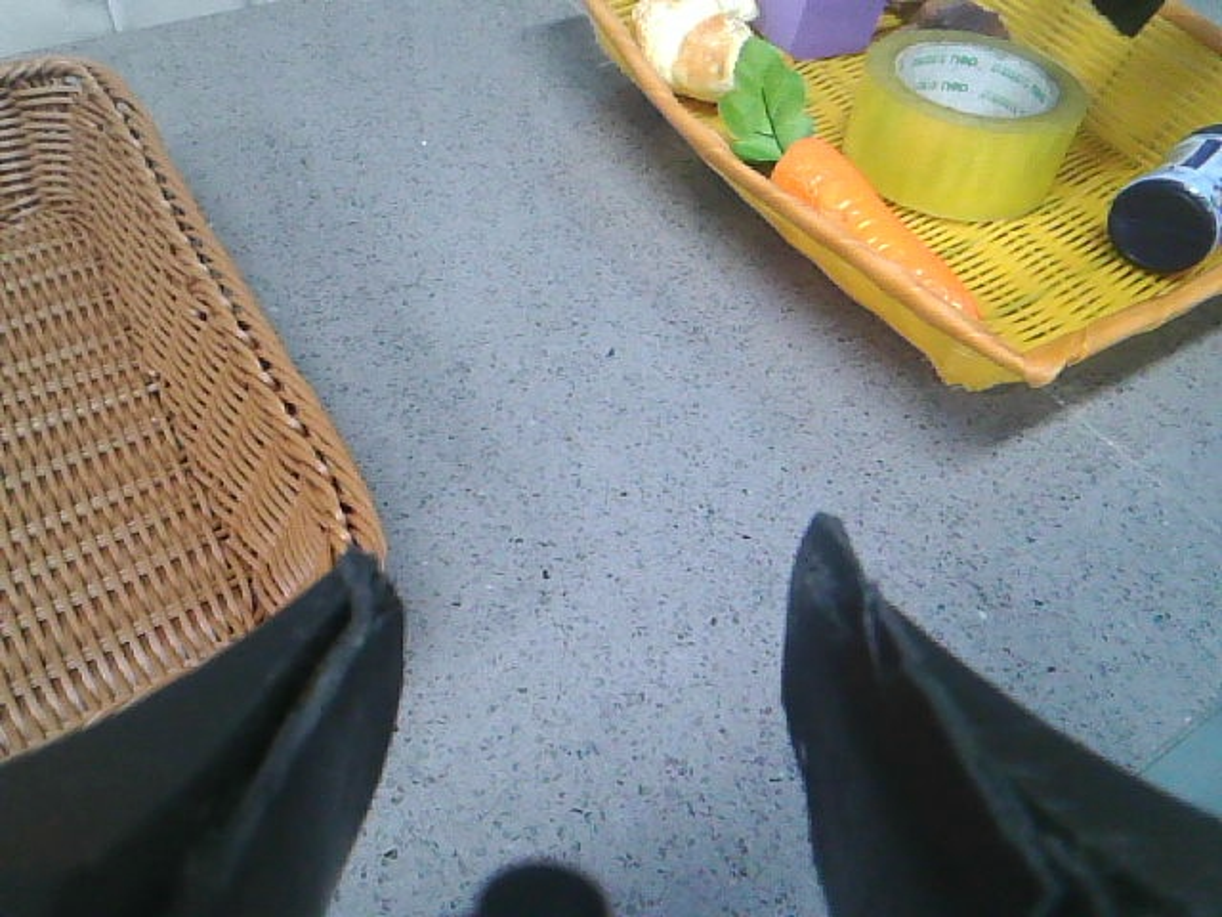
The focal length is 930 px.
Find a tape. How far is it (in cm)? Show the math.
Position in the image: (965, 119)
Edge pixels: (856, 98), (1065, 152)
Span in pixels = sqrt((1065 - 856)^2 + (152 - 98)^2) = 216 px
Real span: about 10.3 cm
Distance = focal length * real span / span in pixels = 930 * 10.3 / 216 = 44.3 cm
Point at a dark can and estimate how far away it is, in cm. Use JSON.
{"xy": [1165, 218], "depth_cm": 43.2}
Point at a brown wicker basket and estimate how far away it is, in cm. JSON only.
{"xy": [184, 488], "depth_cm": 33.7}
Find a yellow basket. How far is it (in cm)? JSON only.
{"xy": [1062, 297], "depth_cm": 44.0}
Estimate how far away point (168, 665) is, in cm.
29.4
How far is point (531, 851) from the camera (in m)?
0.275
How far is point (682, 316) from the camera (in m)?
0.430
